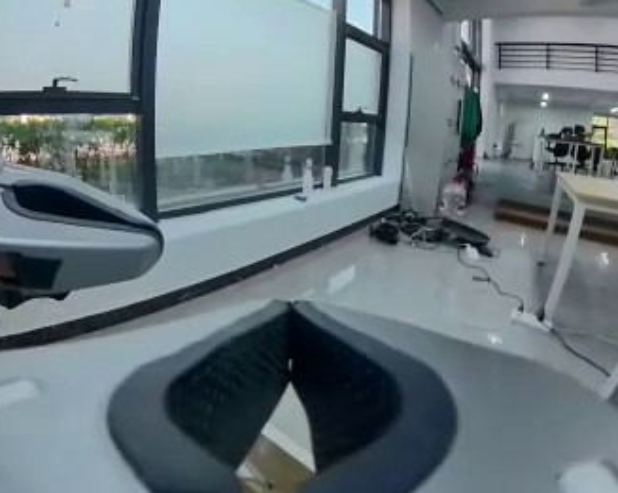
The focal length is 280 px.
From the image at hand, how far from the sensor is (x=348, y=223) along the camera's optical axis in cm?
255.8

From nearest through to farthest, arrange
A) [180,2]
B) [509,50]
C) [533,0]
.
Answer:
[180,2], [533,0], [509,50]

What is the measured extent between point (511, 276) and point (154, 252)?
234.6 centimetres

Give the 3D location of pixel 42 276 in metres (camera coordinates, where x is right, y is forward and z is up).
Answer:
(-0.128, 0.112, -0.024)

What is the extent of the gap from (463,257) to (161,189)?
226.0cm

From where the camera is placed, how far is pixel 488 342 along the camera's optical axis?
4.382 ft

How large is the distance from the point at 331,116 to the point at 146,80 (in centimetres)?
163.7

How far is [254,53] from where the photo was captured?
1.59 m

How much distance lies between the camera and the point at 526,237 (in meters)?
2.57

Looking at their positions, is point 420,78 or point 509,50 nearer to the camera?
point 420,78

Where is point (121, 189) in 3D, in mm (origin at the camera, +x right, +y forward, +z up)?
(-1029, 1372, 261)

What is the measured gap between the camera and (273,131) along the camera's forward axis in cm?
197.8

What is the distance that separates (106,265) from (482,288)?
2097 mm

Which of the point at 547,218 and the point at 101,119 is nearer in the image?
the point at 101,119

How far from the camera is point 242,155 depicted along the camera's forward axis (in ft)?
6.24

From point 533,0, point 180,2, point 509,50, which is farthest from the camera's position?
point 509,50

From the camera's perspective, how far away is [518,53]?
144.26 inches

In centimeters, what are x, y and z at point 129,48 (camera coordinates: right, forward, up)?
(-92.4, 103.8, 94.5)

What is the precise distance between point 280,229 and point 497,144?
4.77 meters

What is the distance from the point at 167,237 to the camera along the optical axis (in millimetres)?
1391

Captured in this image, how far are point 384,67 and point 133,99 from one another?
8.672 ft

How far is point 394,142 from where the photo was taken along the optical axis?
2.98m

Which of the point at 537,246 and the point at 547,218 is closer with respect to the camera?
the point at 537,246
